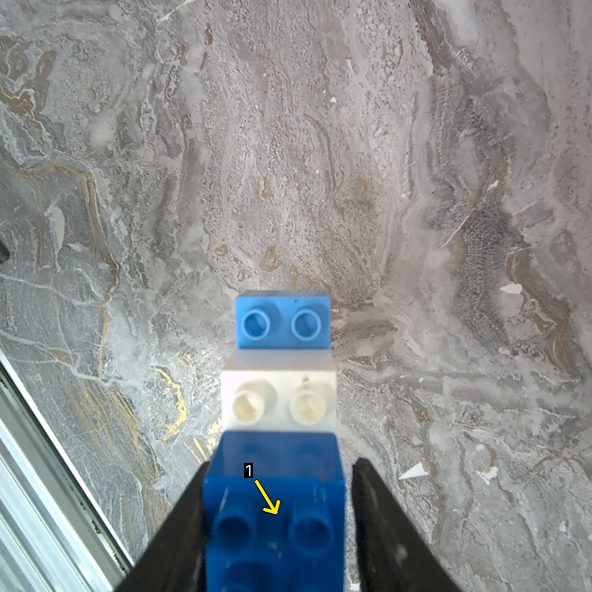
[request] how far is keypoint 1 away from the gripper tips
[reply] My estimate: 0.8 inches.
